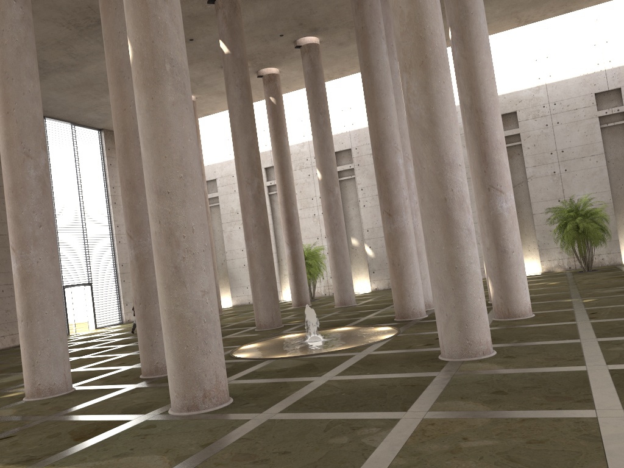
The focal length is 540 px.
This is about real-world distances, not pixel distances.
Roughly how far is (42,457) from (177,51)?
17.8ft

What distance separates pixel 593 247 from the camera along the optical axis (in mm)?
23089

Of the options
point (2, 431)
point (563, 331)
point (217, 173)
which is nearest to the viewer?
point (2, 431)

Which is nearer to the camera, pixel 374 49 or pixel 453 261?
pixel 453 261

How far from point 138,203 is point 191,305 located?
411 centimetres

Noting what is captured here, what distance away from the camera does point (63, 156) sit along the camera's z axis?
26808 mm

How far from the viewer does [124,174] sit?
35.1 feet

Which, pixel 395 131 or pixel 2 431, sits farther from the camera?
pixel 395 131

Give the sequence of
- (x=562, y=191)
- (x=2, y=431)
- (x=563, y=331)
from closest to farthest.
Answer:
(x=2, y=431), (x=563, y=331), (x=562, y=191)

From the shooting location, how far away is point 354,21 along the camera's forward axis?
1461 cm

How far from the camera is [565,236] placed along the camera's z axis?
69.4ft

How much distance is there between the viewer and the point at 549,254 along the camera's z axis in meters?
23.8

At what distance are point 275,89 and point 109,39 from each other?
13314mm

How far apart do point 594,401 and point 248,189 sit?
1228cm

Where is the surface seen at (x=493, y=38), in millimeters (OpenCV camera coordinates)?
(8365, -9040, 24936)

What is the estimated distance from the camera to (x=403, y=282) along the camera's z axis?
45.8 feet

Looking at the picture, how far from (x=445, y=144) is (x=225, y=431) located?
5.23m

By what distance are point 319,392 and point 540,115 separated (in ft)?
67.9

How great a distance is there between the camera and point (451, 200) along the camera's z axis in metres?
8.30

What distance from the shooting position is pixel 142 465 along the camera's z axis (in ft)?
17.6

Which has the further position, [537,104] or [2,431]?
[537,104]

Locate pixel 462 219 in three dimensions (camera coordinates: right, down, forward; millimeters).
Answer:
(2309, -220, 8307)

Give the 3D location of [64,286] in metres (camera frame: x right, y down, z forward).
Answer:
(-11.67, 2.48, 25.47)
